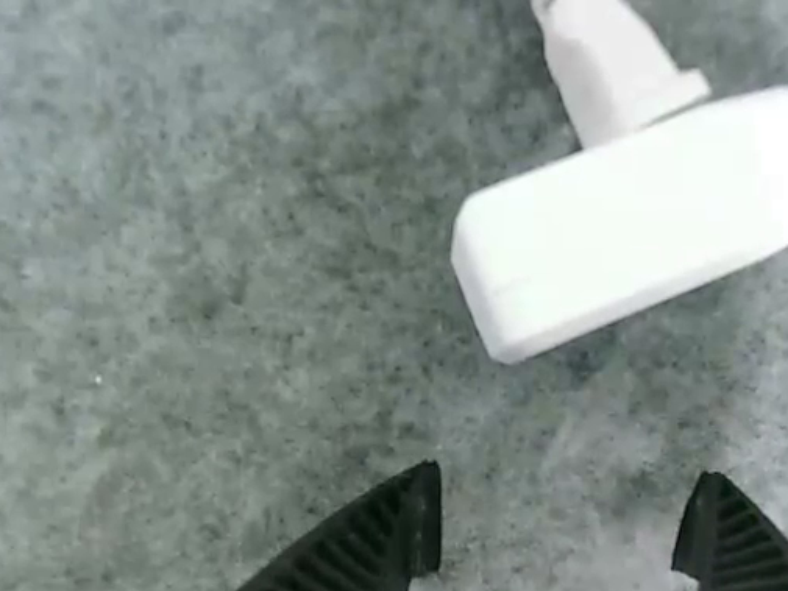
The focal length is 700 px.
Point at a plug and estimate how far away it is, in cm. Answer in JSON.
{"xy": [609, 64], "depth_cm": 9.5}
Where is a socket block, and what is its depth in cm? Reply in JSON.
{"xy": [657, 219], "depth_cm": 8.6}
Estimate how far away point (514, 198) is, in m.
0.09
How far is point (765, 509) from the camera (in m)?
0.13
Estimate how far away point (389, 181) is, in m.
0.12
